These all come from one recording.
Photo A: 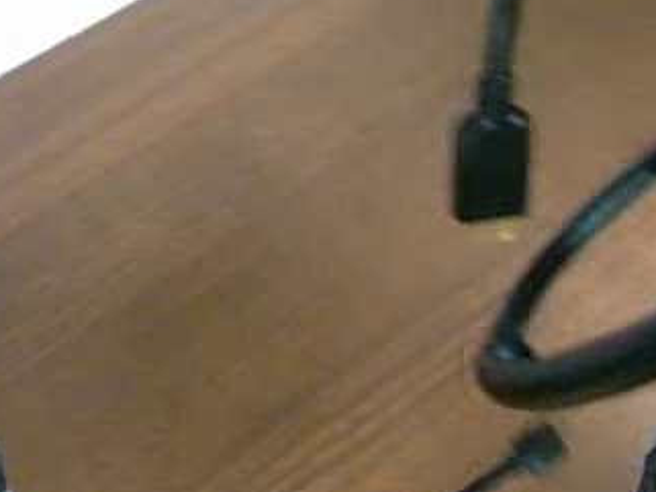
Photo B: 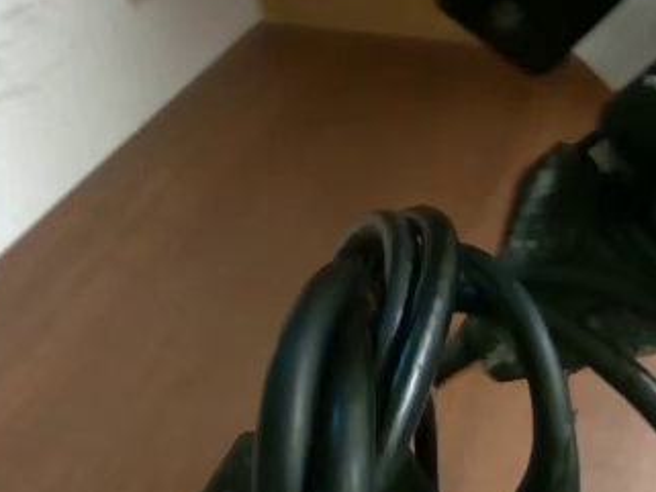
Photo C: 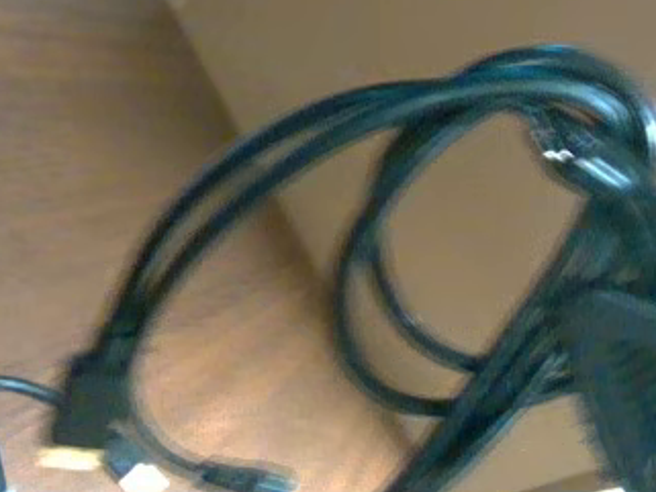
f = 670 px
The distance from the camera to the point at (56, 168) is 58.3 centimeters.
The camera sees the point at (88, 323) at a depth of 53.2 centimeters.
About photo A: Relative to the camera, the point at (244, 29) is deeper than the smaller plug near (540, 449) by 18.8 centimeters.
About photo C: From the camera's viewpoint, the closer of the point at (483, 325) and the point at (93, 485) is the point at (93, 485).
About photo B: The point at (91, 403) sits 51.7 centimeters from the camera.
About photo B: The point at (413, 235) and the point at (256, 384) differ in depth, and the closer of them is the point at (413, 235).
